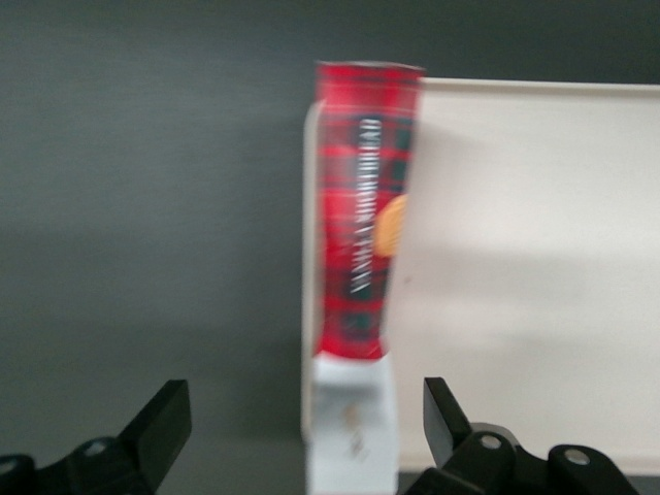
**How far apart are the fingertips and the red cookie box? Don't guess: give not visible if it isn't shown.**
~6.7 centimetres

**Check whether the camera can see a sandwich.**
No

